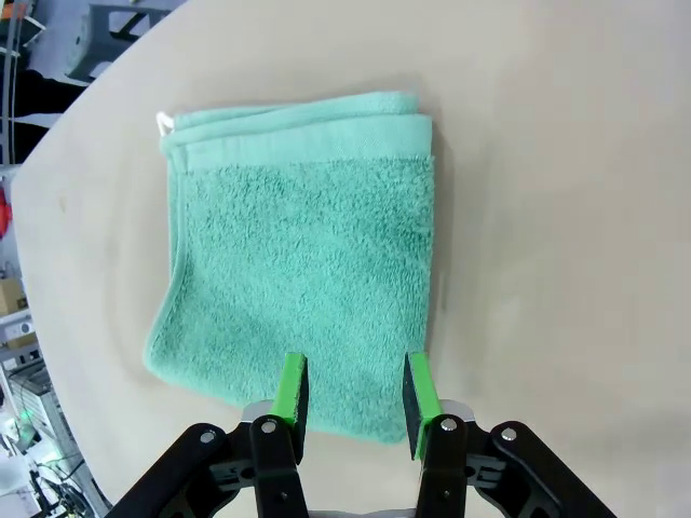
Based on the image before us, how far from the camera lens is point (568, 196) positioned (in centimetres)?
15.5

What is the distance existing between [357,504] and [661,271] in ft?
0.813

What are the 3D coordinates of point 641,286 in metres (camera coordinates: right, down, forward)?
(0.137, 0.009, 0.145)

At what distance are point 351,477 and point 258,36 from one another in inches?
11.79

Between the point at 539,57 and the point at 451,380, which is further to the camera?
the point at 451,380

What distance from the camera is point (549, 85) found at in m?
0.147

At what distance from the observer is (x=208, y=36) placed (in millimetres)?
226

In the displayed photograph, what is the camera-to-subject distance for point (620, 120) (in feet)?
0.445

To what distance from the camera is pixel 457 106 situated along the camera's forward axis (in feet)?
0.555

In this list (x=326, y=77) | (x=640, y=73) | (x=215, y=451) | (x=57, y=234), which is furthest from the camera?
(x=57, y=234)

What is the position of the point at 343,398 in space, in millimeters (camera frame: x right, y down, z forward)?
(-2, 69, 198)

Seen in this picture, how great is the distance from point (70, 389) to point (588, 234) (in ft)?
2.151

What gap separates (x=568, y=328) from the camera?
16.6cm

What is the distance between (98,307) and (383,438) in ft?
1.102

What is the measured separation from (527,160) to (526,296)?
0.064 m

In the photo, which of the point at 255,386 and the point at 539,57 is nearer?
the point at 539,57

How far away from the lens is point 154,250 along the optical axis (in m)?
0.290

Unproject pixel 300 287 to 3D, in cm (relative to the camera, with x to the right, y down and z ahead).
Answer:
(-2.5, 1.0, 20.7)

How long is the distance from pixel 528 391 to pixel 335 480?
6.15 inches

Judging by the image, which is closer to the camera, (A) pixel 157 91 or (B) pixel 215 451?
(B) pixel 215 451

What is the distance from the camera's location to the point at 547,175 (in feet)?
0.516

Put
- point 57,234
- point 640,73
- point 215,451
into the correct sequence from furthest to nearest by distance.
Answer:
point 57,234 > point 640,73 > point 215,451

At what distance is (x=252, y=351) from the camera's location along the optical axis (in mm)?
219
